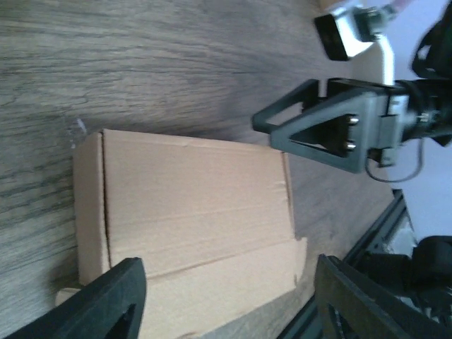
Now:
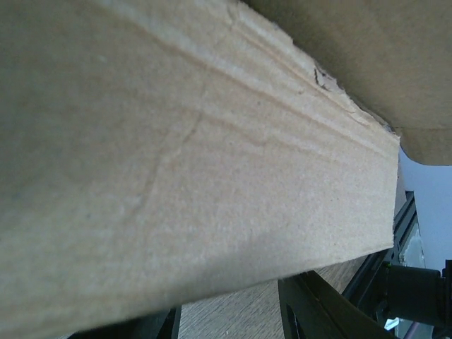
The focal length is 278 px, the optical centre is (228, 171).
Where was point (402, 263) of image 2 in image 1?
[385, 251]
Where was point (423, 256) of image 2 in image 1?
[416, 244]
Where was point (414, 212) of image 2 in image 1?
[404, 208]
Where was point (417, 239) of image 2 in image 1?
[407, 230]
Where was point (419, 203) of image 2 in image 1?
[408, 198]
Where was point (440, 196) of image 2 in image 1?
[424, 192]
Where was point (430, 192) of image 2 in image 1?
[416, 189]
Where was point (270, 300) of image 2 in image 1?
hidden
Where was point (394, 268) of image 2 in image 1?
[373, 255]
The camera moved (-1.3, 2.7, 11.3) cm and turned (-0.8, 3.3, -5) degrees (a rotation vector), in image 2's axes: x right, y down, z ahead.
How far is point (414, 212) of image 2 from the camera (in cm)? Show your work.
Same point in image 1: (404, 208)
Lens distortion: small
With the camera's turn undone = (404, 208) rotated by (0.8, -3.3, 5) degrees = (378, 217)
Disparity in x = 378 - 414 = -36 px
Pixels from centre = 378 - 228 = 150 px
Depth = (focal length * move right - pixels from centre * move ahead) / disparity = (278 * (-1.3) - 150 * 11.3) / (-36) = (-361.4 - 1695) / (-36) = -2056.4 / (-36) = 57.1 cm
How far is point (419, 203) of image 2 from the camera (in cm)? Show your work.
Same point in image 1: (408, 198)
Lens distortion: small
With the camera's turn undone = (408, 198) rotated by (0.8, -3.3, 5) degrees = (383, 208)
Disparity in x = 383 - 419 = -36 px
Pixels from centre = 383 - 228 = 155 px
Depth = (focal length * move right - pixels from centre * move ahead) / disparity = (278 * (-1.3) - 155 * 11.3) / (-36) = (-361.4 - 1751.5) / (-36) = -2112.9 / (-36) = 58.7 cm
